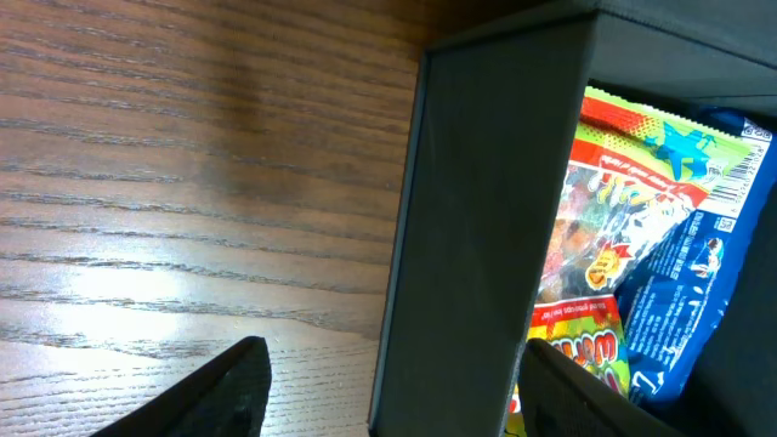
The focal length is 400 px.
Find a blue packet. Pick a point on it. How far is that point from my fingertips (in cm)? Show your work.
Where the fingertips would meet: pixel (389, 358), depth ≈ 9.5 cm
Blue packet: pixel (673, 295), depth ≈ 19.9 cm
Ahead = object depth - fingertip depth = 19.9 - 9.5 = 10.4 cm
Right of the fingertips ≈ 14.4 cm
Down from the fingertips ≈ 0.6 cm
Distance = √(ahead² + right² + down²) = √(10.4² + 14.4² + 0.6²) = 17.8 cm
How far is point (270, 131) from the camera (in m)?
0.141
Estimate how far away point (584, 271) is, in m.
0.202
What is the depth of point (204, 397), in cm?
6.6
